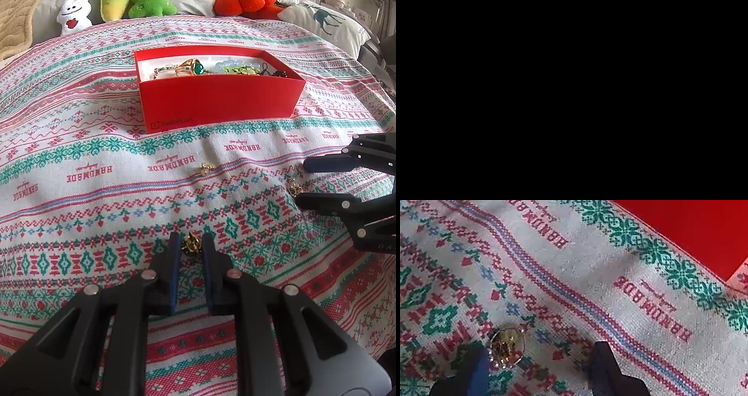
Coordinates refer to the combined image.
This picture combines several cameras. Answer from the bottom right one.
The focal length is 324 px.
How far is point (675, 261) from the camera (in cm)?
14.1
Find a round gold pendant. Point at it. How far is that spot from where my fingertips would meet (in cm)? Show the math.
Where the fingertips would meet: at (542, 358), depth ≈ 12.9 cm
Round gold pendant: at (505, 347), depth ≈ 12.2 cm
Ahead = object depth - fingertip depth = 12.2 - 12.9 = -0.7 cm
Right of the fingertips ≈ -1.4 cm
Down from the fingertips ≈ -0.6 cm
Straight-line distance = sqrt(ahead^2 + right^2 + down^2) = sqrt((-0.7)^2 + (-1.4)^2 + (-0.6)^2) = 1.7 cm
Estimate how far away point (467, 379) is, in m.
0.09
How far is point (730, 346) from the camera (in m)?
0.12
